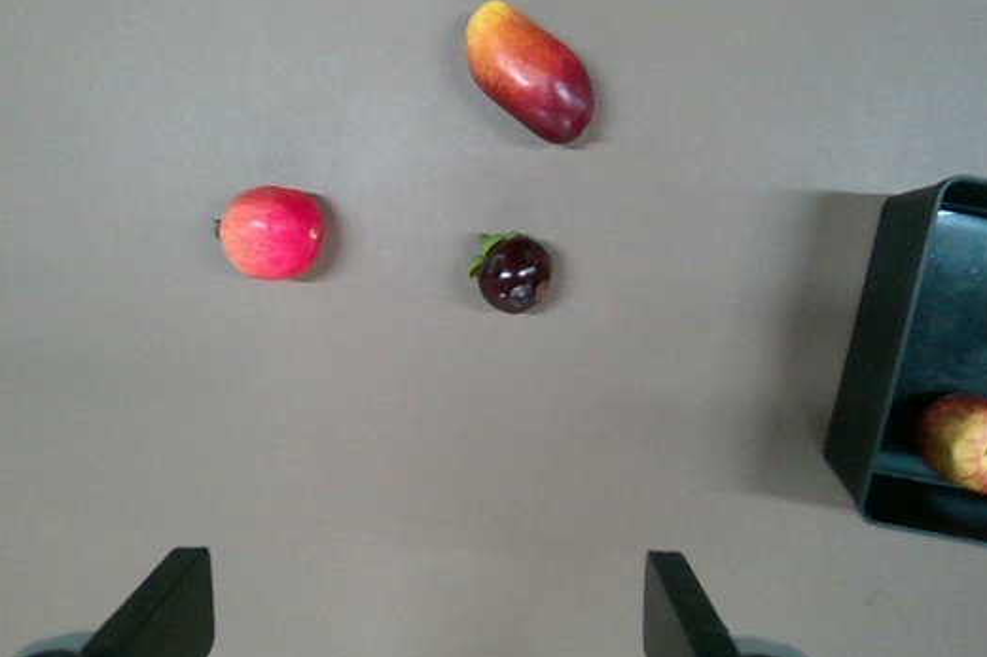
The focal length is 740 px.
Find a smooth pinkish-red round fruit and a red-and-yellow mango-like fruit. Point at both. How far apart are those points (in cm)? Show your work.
Smooth pinkish-red round fruit: at (273, 233), depth: about 56.2 cm
Red-and-yellow mango-like fruit: at (529, 71), depth: about 53.2 cm
Offset across the image: about 22.5 cm
Depth offset = 56.2 - 53.2 = 3.0 cm
Total distance = sqrt(offset across the image^2 + depth offset^2) = sqrt(22.5^2 + 3.0^2) = 22.7 cm
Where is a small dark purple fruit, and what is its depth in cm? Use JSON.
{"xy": [516, 275], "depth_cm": 55.9}
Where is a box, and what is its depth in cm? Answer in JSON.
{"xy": [876, 362], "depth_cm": 52.4}
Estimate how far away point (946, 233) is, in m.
0.57
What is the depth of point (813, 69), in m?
0.56
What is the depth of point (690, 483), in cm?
61.8
